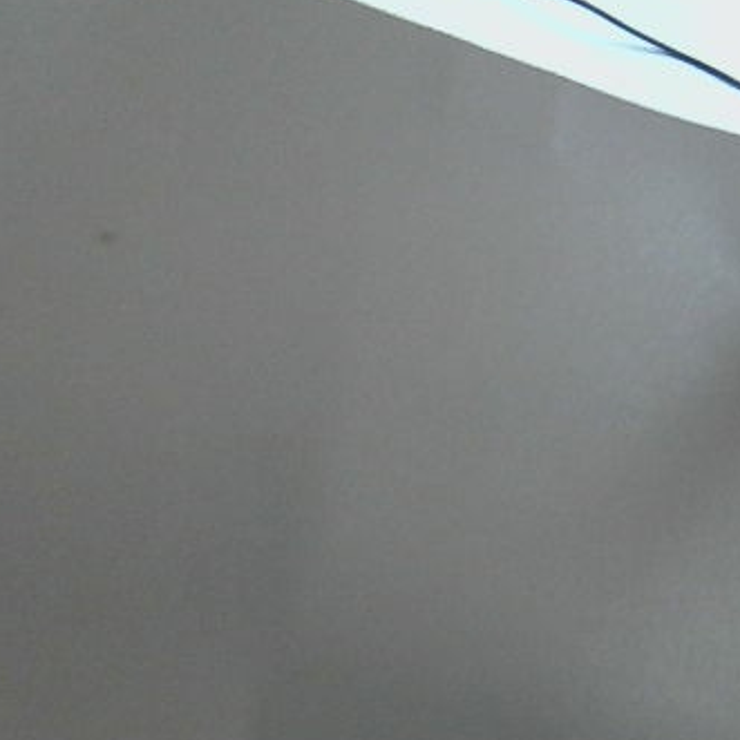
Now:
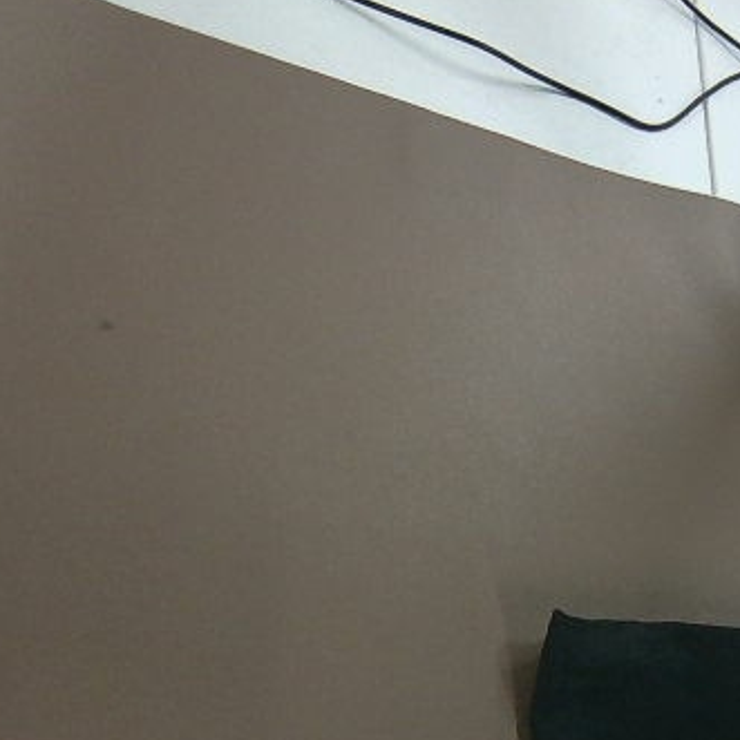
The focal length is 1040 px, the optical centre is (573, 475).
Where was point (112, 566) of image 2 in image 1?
out of view
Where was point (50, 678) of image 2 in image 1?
out of view
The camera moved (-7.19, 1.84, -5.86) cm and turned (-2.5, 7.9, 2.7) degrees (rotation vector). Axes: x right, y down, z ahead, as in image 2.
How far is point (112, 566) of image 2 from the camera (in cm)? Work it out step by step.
Match in image 1: out of view, so can't triangulate
Estimated depth ~ 25.6 cm
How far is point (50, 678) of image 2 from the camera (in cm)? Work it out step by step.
Match in image 1: out of view, so can't triangulate
Estimated depth ~ 24.0 cm
